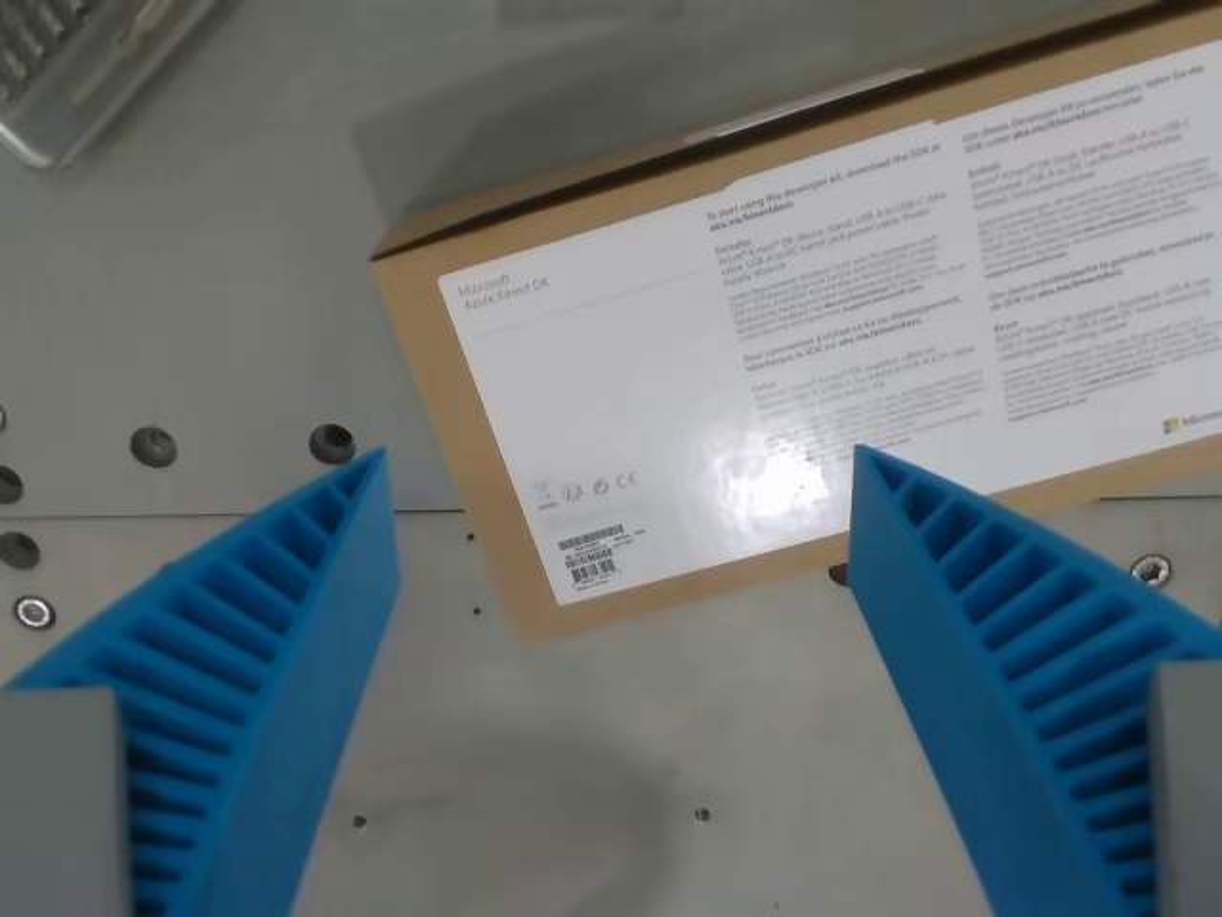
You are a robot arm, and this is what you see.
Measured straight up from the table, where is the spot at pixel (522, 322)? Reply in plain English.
The spot at pixel (522, 322) is 2.4 inches above the table.
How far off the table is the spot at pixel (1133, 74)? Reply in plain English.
Measured up from the table, the spot at pixel (1133, 74) is at 2.3 inches.
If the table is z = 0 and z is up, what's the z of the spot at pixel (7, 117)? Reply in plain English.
Relative to the table, the height of the spot at pixel (7, 117) is 0.9 inches.
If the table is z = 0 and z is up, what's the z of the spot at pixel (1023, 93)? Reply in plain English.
Relative to the table, the height of the spot at pixel (1023, 93) is 2.4 inches.
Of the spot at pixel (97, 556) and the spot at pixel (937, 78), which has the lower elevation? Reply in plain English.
Of the spot at pixel (97, 556) and the spot at pixel (937, 78), the spot at pixel (97, 556) is lower.
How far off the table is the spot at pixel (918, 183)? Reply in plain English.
Relative to the table, the height of the spot at pixel (918, 183) is 2.4 inches.
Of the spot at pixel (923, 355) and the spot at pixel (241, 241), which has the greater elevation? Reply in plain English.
The one that's higher is the spot at pixel (923, 355).
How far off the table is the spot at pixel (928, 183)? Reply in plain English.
Measured up from the table, the spot at pixel (928, 183) is at 2.4 inches.
